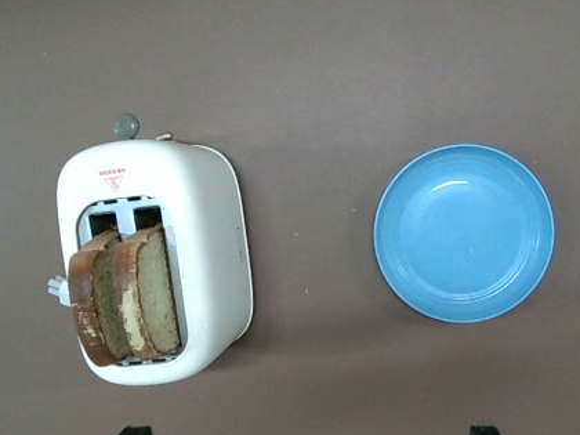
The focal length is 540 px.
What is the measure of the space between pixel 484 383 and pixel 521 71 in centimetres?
36.1

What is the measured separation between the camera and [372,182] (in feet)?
2.004

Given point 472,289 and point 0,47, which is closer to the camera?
point 472,289

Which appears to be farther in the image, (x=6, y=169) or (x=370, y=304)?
(x=6, y=169)

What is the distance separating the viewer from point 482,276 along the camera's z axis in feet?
1.936

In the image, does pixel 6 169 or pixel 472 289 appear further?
pixel 6 169

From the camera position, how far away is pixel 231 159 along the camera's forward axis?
2.086 feet

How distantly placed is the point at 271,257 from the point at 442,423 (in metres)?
0.284

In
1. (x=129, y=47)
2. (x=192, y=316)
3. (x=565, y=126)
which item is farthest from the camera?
(x=129, y=47)

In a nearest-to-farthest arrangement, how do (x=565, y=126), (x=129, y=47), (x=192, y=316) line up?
(x=192, y=316) → (x=565, y=126) → (x=129, y=47)

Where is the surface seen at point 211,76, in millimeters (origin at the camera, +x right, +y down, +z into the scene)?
(-88, -162, 633)

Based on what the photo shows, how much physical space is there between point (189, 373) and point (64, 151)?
0.332 m

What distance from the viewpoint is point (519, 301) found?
569 millimetres

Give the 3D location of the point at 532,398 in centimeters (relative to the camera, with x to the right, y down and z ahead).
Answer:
(28.5, 21.3, 59.5)

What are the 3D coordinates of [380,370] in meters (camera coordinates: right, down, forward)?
(0.108, 0.182, 0.623)

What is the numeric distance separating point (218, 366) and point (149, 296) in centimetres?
24.3

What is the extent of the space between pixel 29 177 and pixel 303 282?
353 millimetres

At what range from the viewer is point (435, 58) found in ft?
1.938

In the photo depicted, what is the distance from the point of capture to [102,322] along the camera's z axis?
44.4cm

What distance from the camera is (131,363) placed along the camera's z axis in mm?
501

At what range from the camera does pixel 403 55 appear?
59.6 cm

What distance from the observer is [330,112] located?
614mm

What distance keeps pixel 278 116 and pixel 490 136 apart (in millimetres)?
243
